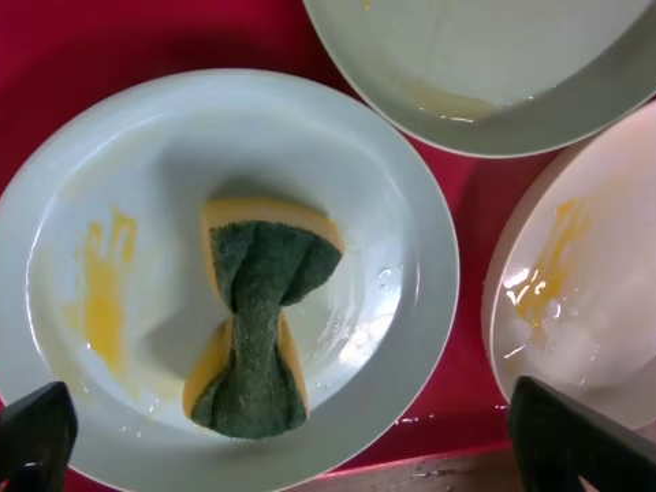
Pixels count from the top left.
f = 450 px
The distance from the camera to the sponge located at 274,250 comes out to 155mm.
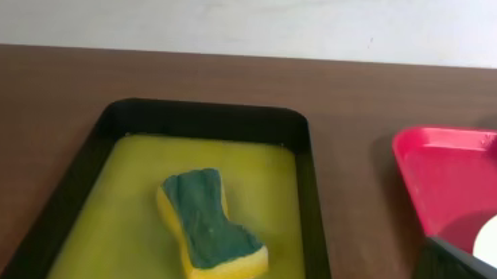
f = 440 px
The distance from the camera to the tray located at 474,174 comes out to 385mm.
